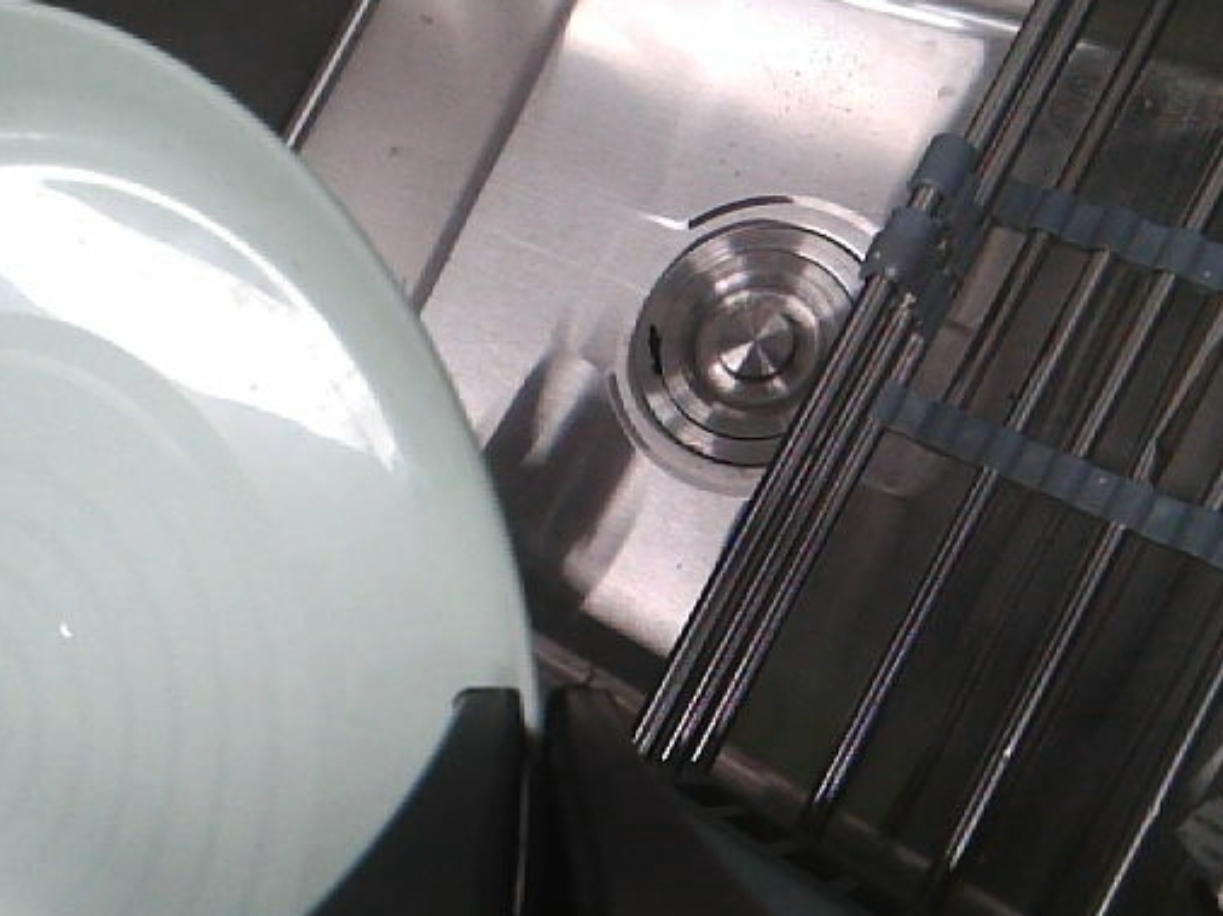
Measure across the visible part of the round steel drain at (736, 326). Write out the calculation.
Actual size ≈ 10.8 cm
Opposite edges: (679, 442), (787, 226)
Apparent size = sqrt((787 - 679)^2 + (442 - 226)^2) = 241 px
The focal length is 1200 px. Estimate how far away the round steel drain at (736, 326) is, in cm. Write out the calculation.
Depth = focal length * actual size / apparent size = 1200 * 10.8 / 241 = 53.8 cm
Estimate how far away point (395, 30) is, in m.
0.63
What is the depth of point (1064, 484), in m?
0.34
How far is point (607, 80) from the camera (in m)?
0.58
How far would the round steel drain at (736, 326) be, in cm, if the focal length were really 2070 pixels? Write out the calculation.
Depth = focal length * actual size / apparent size = 2070 * 10.8 / 241 = 92.8 cm
